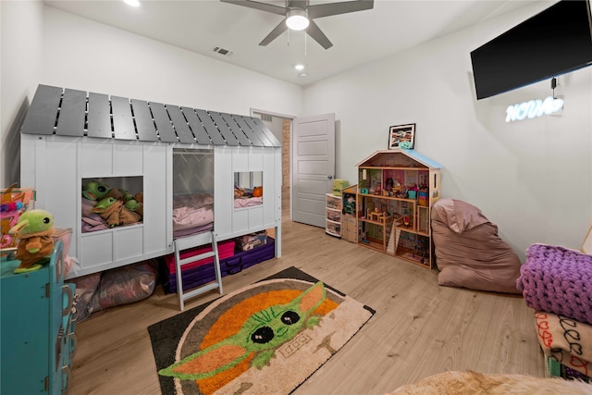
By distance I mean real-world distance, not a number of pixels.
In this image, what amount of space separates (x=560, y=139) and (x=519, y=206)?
2.45ft

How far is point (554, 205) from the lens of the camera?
7.65 ft

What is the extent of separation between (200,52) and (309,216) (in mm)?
3307

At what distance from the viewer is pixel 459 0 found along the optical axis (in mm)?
2301

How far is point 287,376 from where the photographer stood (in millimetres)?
1378

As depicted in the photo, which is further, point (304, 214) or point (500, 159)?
point (304, 214)

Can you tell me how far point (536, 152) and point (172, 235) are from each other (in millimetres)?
3813

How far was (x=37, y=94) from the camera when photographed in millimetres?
1844

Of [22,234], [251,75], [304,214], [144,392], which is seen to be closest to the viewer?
[22,234]

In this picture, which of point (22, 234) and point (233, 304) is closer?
point (22, 234)

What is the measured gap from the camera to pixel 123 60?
9.46ft

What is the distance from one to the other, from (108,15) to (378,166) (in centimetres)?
380

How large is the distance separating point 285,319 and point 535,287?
5.38 feet

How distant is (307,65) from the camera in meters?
3.82

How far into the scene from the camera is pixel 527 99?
2.41 m

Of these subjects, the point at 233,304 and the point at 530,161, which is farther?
the point at 530,161

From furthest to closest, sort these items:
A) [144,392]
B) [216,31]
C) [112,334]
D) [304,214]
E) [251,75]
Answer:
[304,214]
[251,75]
[216,31]
[112,334]
[144,392]

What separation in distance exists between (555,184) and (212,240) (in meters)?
3.54

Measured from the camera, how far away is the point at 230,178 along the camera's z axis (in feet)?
8.28

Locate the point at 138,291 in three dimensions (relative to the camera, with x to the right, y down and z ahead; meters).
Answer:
(-1.43, 0.86, 2.08)

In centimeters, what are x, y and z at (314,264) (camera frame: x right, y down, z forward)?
(24, 84, 288)

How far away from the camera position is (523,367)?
4.68 feet

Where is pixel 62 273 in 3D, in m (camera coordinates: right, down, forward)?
(-1.17, 0.38, 1.15)
